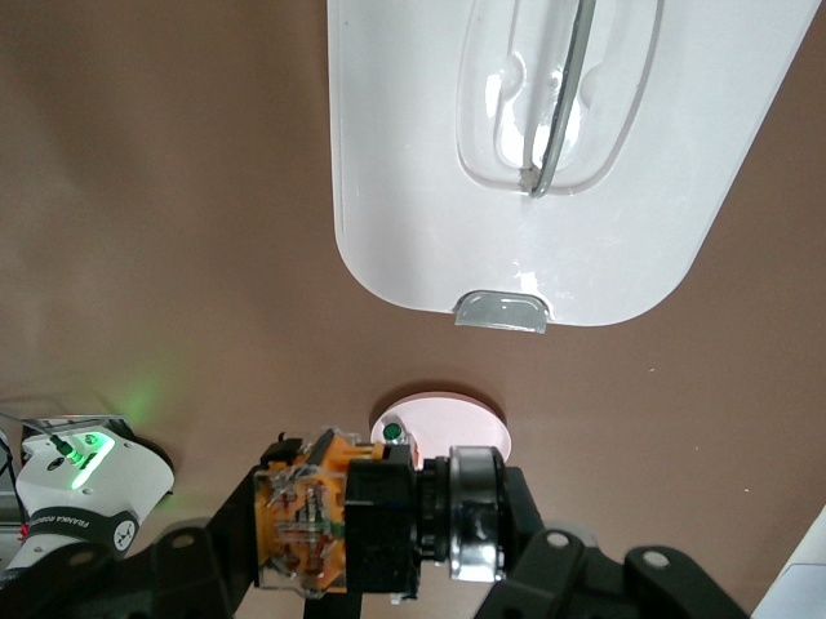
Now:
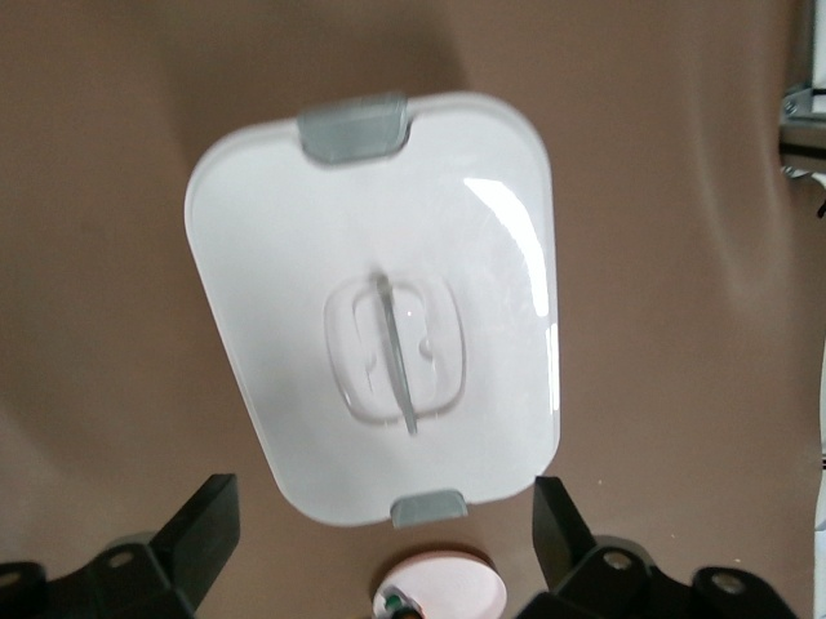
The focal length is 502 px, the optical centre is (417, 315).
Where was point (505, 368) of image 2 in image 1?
[675, 149]
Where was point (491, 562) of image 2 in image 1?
[504, 421]
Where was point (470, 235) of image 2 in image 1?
out of view
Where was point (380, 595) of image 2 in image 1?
[380, 420]
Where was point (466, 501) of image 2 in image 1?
[548, 317]
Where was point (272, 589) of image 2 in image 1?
[273, 384]
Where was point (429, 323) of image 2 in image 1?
[609, 47]
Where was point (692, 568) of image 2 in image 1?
[699, 485]
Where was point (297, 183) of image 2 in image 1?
out of view
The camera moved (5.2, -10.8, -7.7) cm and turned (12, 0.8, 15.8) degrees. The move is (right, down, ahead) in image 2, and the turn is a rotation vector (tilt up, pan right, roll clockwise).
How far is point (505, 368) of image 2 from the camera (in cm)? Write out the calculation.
Same point in image 1: (675, 149)
Lens distortion: small
Corrected for the turn = (675, 149) rotated by (-12, -0.8, -15.8) degrees = (614, 201)
Disparity in y = 201 − 368 = -167 px
Pixels from centre = 201 − 315 = -114 px
Depth = (focal length × move down − pixels from centre × move ahead) / disparity = (502 × (-10.8) − (-114) × (-7.7)) / (-167) = (-5421.6 − 877.8) / (-167) = -6299.4 / (-167) = 37.7 cm
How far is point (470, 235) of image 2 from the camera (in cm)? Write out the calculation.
Same point in image 1: out of view, so can't triangulate
Depth by eye ≈ 32.9 cm
